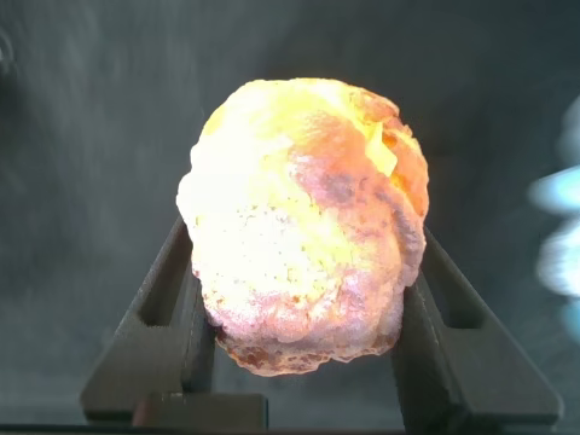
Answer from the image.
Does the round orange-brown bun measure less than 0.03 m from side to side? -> Nope.
